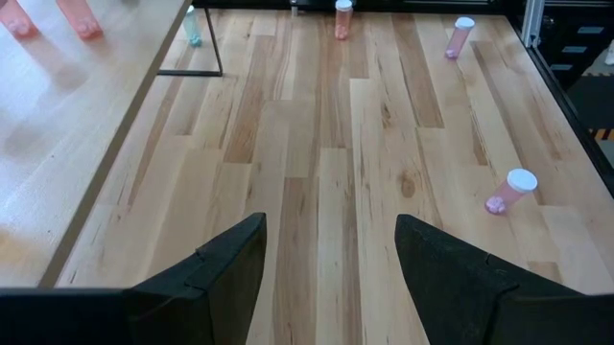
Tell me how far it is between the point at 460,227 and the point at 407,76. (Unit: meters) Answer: 0.265 m
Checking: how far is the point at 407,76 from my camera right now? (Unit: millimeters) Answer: 500 mm
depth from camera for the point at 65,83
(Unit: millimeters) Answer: 259 mm
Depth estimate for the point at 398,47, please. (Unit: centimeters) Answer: 54.3 cm
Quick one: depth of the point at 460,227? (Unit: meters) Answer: 0.353 m
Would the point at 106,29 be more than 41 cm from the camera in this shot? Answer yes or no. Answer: no
